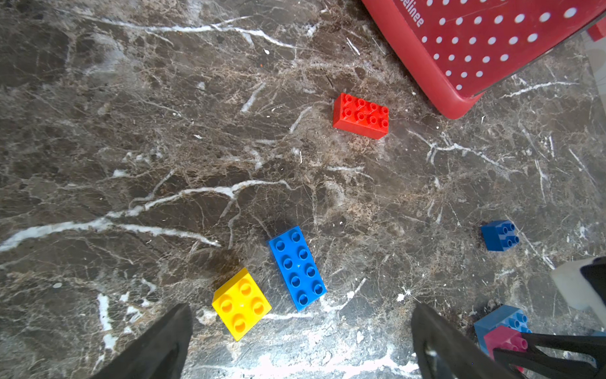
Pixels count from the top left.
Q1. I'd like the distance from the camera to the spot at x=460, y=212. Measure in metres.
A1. Approximately 0.301 metres.

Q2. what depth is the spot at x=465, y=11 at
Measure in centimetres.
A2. Approximately 22.9 centimetres.

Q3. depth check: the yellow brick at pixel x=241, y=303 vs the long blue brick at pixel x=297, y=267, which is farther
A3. The long blue brick.

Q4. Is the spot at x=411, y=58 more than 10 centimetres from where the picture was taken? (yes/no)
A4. Yes.

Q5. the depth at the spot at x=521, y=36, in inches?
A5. Approximately 8.4 inches.

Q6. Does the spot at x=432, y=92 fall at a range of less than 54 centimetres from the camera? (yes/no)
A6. Yes.

